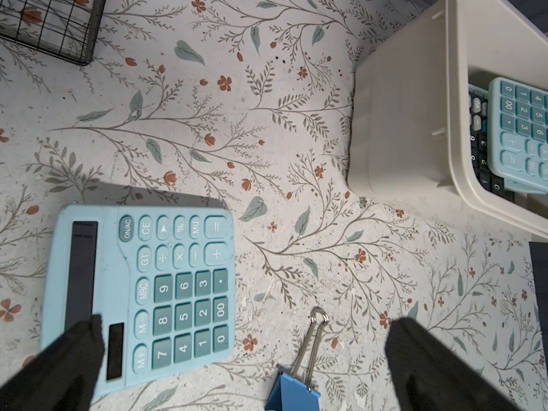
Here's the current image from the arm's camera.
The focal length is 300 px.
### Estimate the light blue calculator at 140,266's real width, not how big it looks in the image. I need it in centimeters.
approx. 14.3 cm

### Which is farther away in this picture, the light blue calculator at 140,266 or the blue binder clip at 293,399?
the blue binder clip

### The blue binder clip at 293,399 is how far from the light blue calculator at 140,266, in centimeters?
approx. 18.0 cm

